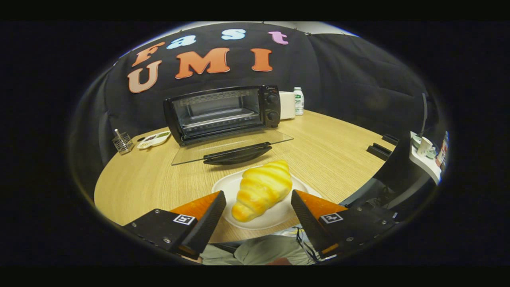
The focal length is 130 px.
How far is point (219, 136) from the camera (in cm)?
39.2
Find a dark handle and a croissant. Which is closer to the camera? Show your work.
Dark handle: pixel (237, 154), depth ≈ 25.5 cm
Croissant: pixel (261, 189), depth ≈ 15.3 cm
Comparison: 15.3 < 25.5
Closer: croissant
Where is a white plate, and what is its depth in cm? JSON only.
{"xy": [279, 217], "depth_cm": 16.0}
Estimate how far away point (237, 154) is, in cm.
25.5
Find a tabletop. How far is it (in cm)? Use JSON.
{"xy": [330, 147], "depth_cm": 33.0}
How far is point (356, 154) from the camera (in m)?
0.29
